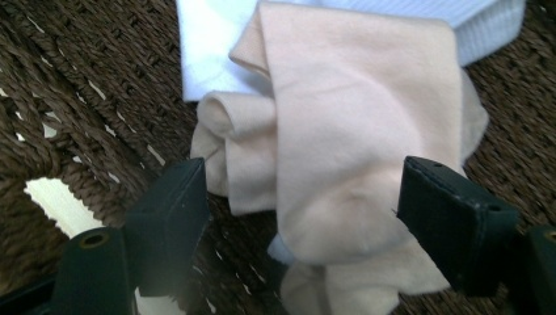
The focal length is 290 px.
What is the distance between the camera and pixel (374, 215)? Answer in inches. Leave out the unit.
4.6
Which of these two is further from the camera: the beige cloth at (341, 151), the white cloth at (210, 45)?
white cloth
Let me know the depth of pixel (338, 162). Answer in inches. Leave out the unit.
4.9
